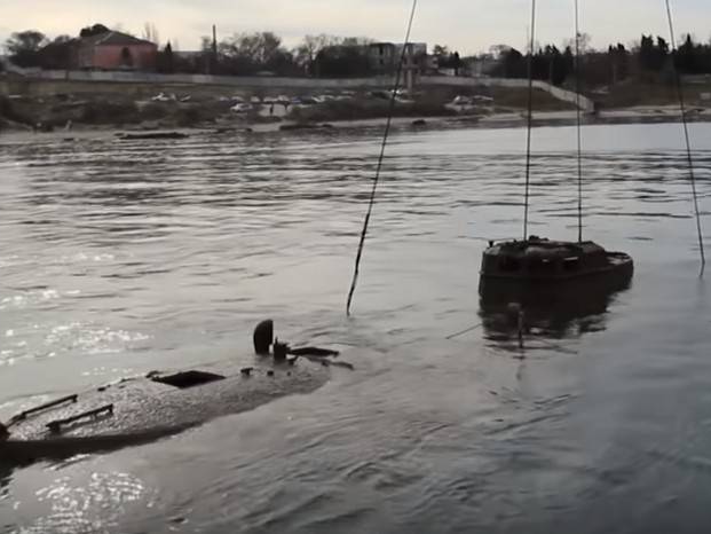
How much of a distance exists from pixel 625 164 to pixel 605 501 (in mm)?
56078

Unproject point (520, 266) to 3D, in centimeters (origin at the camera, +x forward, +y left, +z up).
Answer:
(2288, -349, 1)

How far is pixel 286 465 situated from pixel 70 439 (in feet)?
8.58

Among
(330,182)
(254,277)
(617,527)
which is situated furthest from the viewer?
(330,182)

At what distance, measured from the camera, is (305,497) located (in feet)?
38.8

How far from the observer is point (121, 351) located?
18644 mm

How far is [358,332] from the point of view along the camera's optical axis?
20.1 meters

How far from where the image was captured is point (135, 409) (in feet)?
45.5

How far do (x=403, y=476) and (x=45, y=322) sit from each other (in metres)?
11.1

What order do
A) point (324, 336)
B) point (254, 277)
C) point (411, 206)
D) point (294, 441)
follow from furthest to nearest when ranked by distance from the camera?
point (411, 206) → point (254, 277) → point (324, 336) → point (294, 441)

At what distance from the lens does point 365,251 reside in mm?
30784

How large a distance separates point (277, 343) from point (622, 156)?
6040cm

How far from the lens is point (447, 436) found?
45.1ft

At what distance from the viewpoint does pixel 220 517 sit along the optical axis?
11.3 metres

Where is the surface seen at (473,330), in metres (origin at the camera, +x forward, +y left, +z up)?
(20.13, -2.20, -1.18)

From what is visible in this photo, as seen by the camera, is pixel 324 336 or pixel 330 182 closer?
pixel 324 336

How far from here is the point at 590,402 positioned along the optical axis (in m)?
15.2

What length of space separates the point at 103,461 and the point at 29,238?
2344 centimetres

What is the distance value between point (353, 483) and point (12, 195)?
139ft

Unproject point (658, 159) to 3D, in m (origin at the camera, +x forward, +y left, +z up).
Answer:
(69.26, -19.44, 6.86)

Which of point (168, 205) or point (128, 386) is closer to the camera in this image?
point (128, 386)

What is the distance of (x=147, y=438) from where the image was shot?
13.2 metres
